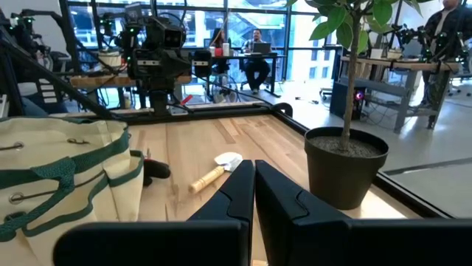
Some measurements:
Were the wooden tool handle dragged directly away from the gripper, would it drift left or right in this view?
left
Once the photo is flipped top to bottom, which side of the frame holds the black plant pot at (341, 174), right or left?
right
